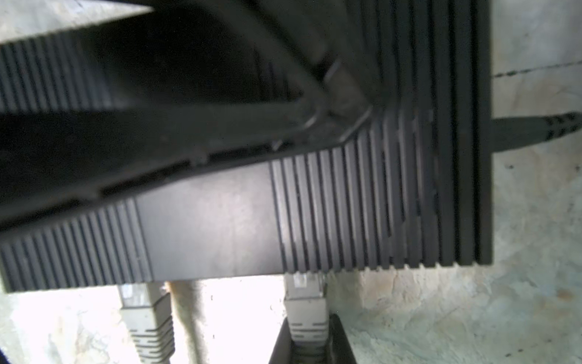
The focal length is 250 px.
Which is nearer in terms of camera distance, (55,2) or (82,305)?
(55,2)

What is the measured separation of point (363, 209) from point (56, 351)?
6.22 inches

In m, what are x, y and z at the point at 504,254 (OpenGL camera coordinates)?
(0.072, -0.023, -0.078)

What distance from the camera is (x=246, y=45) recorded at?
6.2 centimetres

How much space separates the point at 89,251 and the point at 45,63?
49 mm

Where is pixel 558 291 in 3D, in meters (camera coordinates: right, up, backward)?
(0.091, -0.035, -0.077)

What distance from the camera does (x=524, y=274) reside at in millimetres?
78

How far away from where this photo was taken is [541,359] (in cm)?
8.1

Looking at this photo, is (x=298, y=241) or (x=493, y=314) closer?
(x=298, y=241)

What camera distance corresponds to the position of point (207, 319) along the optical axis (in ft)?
0.345

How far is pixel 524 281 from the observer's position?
0.257 feet

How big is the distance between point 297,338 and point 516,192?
0.083 metres

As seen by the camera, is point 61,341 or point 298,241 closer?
point 298,241

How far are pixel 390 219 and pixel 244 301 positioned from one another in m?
0.070

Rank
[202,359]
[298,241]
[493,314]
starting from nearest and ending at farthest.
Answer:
[298,241] < [493,314] < [202,359]

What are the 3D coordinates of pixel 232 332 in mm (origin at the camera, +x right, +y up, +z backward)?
(-23, -58, -104)

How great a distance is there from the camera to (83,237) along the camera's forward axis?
2.93 inches

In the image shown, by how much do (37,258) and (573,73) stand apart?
16.4 centimetres

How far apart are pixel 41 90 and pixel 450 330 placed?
0.147 m

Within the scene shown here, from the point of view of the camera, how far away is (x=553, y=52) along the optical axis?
67 millimetres

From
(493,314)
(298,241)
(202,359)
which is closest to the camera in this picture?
(298,241)

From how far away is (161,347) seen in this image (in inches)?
3.54

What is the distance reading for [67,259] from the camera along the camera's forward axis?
0.076 m
